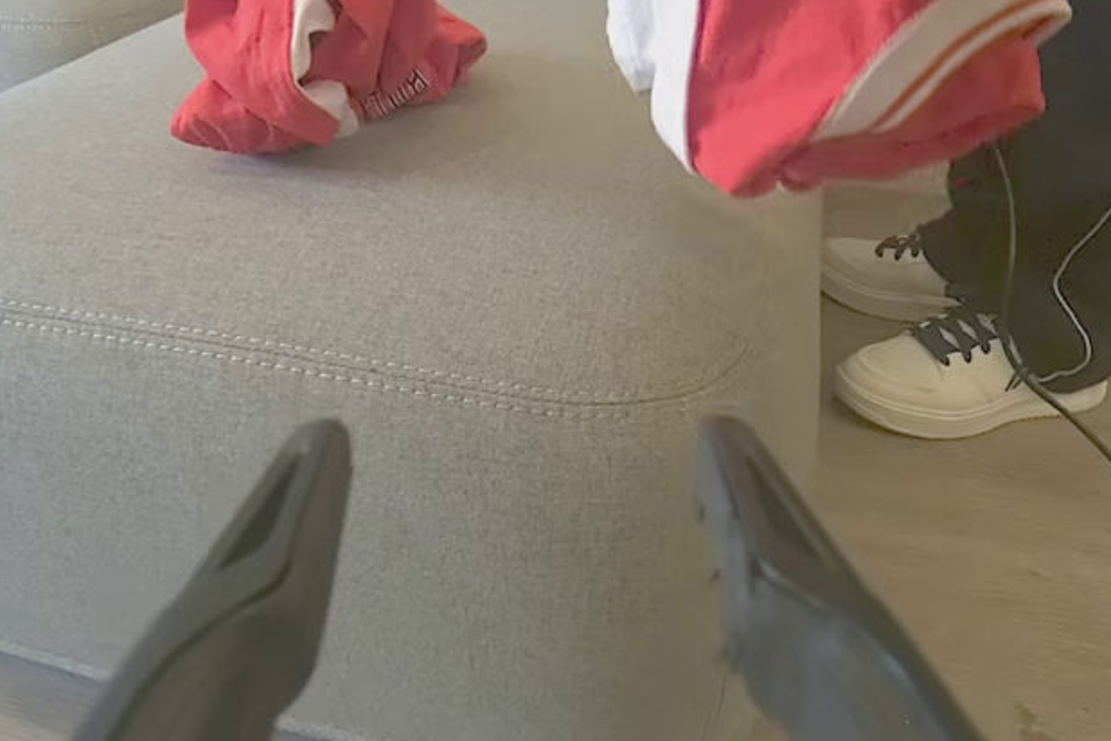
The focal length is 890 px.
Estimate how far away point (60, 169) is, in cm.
45.0
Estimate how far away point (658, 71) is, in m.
0.337
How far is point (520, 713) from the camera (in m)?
0.402
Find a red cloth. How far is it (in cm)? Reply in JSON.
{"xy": [317, 11], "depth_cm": 39.9}
